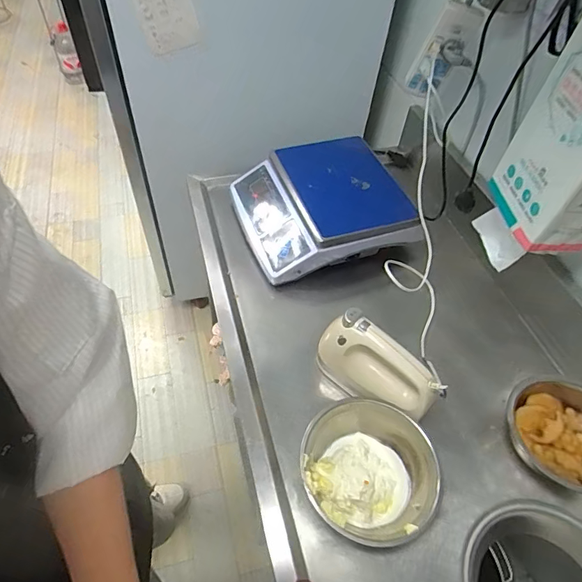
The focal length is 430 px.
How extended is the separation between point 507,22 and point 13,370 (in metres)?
0.862

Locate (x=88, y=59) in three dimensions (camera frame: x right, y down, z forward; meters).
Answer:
(-1.132, -1.290, 2.279)

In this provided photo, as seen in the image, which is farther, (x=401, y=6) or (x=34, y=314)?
(x=401, y=6)

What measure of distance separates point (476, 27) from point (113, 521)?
2.949 ft

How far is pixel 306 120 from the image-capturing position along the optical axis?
1350 millimetres

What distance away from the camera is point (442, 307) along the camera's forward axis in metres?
0.888

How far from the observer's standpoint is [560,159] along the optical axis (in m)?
0.572

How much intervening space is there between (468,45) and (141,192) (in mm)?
866

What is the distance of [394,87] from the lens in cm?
112.2

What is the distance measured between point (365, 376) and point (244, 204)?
1.503ft

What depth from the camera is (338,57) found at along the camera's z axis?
1.144 m

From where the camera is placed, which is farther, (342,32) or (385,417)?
(342,32)

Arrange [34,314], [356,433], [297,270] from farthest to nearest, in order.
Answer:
[297,270] → [356,433] → [34,314]

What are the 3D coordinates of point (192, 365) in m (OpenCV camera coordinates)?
(-0.363, 0.271, 1.537)

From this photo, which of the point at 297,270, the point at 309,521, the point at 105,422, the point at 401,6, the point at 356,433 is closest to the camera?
the point at 105,422

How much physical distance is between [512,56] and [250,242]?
579 mm

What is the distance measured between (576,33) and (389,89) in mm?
642

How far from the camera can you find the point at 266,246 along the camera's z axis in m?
0.854

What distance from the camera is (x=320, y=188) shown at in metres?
0.885

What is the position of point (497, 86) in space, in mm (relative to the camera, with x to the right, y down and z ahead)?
(397, -395, 844)

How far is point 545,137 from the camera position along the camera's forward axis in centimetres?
61.0

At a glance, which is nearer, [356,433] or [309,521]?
[309,521]

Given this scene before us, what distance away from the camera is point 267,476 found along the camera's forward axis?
63.2 cm
